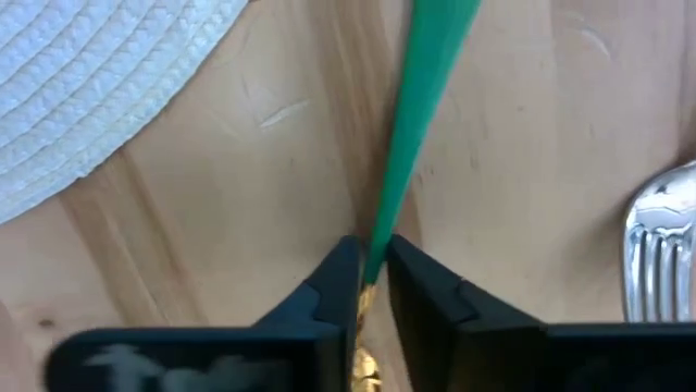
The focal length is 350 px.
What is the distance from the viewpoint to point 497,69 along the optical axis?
0.093 m

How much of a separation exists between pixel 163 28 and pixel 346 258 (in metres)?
0.071

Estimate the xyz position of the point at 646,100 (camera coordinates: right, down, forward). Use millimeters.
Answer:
(86, -27, 100)

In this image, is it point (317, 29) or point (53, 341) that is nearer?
point (317, 29)

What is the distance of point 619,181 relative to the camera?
4.20 inches

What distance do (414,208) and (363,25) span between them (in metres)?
0.051

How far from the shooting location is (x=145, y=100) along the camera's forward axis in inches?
3.55

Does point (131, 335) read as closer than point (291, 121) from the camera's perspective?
Yes

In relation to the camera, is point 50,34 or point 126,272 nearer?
point 50,34

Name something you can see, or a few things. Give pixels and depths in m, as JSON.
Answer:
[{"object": "green handle", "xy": [419, 119], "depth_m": 0.094}, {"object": "silver fork", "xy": [657, 250], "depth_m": 0.106}]

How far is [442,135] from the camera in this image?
0.096 meters

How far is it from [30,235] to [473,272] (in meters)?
0.131

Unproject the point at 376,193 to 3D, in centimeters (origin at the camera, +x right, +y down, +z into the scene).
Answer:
(0.9, 0.0, 10.3)

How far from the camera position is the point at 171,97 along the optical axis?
91mm

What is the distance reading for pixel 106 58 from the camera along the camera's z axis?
0.085 meters

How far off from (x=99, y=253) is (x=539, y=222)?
13.2cm

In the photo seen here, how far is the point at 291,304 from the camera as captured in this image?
65 mm

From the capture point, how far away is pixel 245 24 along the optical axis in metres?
0.087
